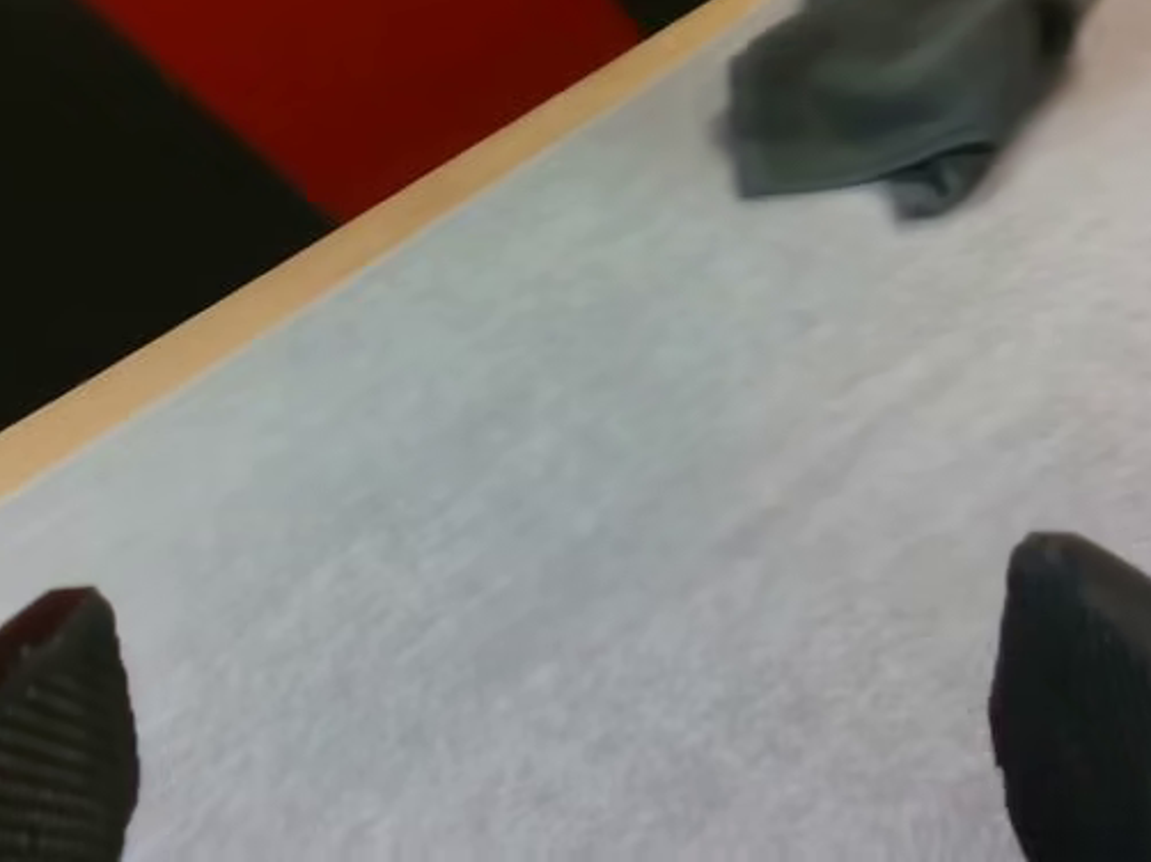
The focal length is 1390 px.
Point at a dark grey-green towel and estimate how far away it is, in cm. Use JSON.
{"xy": [929, 37], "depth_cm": 62.5}
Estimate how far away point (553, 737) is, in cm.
46.1
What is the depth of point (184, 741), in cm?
49.5
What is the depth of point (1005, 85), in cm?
60.1
